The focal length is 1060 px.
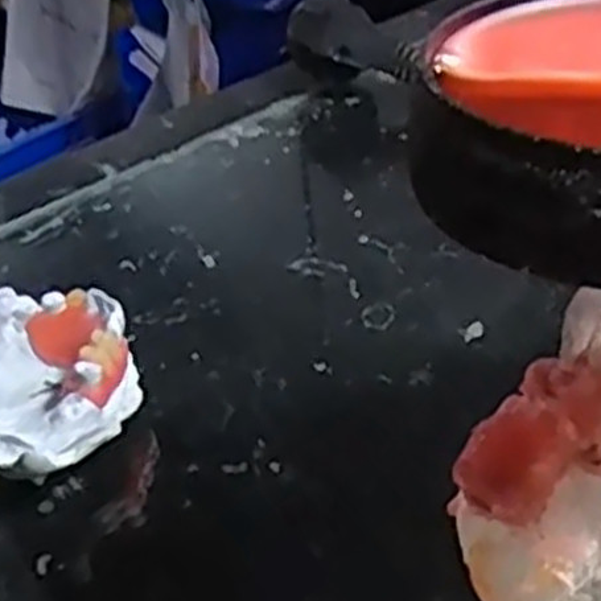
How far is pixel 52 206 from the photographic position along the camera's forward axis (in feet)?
1.34

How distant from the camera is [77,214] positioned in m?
0.41

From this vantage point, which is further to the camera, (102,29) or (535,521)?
(102,29)

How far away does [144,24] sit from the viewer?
726 millimetres

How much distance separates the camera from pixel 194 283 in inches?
14.45

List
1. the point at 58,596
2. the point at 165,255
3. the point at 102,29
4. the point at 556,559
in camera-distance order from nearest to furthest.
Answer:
the point at 556,559 < the point at 58,596 < the point at 165,255 < the point at 102,29

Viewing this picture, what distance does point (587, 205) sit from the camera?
0.14 metres

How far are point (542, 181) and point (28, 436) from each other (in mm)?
186

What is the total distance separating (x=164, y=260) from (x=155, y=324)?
3.4 cm

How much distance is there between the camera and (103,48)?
667 millimetres

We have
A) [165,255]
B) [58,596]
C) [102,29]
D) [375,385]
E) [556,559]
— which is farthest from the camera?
[102,29]

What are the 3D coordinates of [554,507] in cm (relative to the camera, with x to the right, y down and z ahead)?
(4.8, 3.9, 19.5)

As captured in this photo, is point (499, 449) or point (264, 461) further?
point (264, 461)

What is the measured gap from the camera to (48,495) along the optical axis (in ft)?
0.96

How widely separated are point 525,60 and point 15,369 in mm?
190

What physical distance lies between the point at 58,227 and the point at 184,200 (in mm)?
47

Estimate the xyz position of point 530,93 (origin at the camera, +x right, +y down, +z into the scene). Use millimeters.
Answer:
(40, -36, 182)

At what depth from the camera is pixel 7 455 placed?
284mm

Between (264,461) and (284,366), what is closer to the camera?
(264,461)

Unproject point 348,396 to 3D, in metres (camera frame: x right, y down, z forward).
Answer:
(0.014, 0.029, 0.313)

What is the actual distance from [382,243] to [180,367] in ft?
0.29

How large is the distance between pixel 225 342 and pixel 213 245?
53mm

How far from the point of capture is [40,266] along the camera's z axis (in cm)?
38.9
